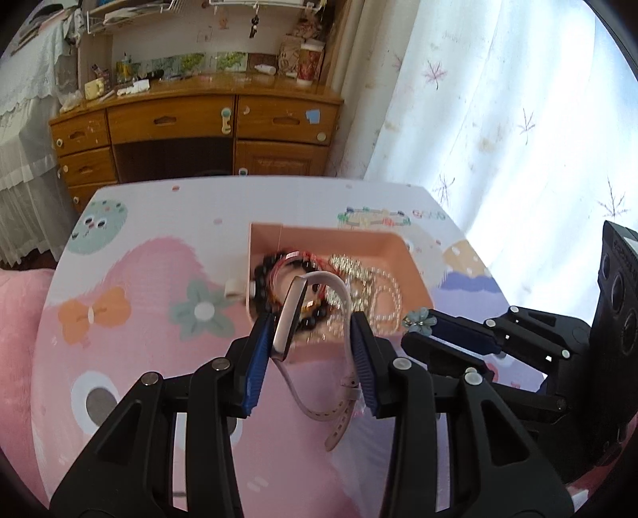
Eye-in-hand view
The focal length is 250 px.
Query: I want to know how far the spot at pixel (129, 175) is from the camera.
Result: 787 millimeters
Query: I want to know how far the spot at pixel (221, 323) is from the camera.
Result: 218 millimeters
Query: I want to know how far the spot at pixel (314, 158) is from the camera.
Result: 861 millimeters
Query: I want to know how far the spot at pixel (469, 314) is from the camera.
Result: 280 millimeters
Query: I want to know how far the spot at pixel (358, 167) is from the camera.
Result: 653 millimeters
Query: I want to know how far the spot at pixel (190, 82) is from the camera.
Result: 671 millimeters
